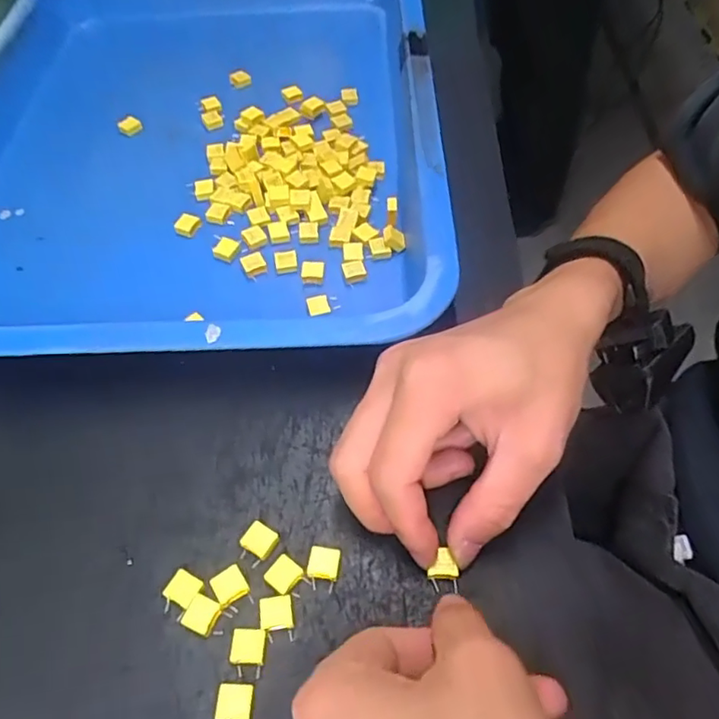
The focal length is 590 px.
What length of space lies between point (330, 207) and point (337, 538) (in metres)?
0.214

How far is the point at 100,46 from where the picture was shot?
1.798 feet

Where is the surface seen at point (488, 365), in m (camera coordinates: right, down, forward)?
(0.052, 0.002, 0.235)

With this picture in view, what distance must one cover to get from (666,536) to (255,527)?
28.5 cm

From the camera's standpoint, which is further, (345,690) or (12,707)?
(12,707)

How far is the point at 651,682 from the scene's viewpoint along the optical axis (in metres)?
0.345

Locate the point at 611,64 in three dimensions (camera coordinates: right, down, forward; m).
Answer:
(0.488, -0.570, 1.135)

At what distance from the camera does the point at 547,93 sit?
1.113 metres

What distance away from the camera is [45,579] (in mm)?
262

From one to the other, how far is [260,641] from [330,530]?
0.178ft

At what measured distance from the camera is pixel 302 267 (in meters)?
0.352

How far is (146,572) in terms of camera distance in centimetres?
25.9

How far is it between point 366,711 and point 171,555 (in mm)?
127

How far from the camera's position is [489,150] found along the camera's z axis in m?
1.150

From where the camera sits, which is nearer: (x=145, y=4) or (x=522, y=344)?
(x=522, y=344)

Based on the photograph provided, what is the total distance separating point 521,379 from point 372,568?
0.345 feet

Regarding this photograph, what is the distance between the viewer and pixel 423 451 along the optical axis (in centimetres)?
23.2

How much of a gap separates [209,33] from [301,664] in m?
0.533

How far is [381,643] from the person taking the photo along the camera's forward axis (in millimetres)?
221

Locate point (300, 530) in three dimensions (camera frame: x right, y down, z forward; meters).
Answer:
(-0.027, 0.078, 0.268)

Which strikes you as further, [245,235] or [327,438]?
[245,235]

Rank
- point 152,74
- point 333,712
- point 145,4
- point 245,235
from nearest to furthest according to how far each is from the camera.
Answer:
point 333,712 → point 245,235 → point 145,4 → point 152,74

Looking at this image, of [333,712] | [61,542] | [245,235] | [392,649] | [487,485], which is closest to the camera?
[333,712]
